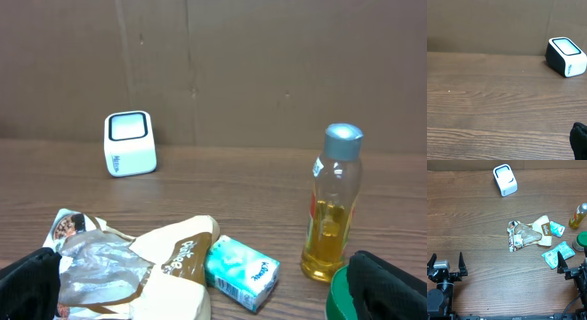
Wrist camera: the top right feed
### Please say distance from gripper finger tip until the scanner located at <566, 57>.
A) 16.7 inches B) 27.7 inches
A

